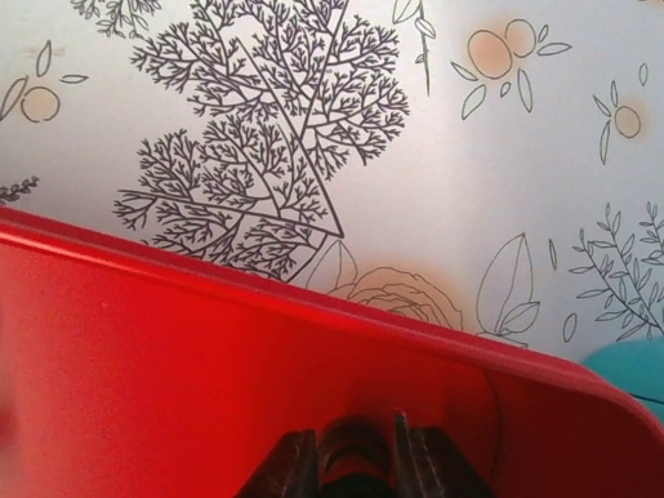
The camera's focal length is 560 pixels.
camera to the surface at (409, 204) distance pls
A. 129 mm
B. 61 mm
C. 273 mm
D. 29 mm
A
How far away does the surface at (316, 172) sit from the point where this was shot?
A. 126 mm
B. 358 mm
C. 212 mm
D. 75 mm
A
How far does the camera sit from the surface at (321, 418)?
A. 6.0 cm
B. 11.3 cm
B
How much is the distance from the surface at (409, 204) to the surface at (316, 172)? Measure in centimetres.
2.3 cm.
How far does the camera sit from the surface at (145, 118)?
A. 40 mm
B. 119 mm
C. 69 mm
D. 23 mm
B
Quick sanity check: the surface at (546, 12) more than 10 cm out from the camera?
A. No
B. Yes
B
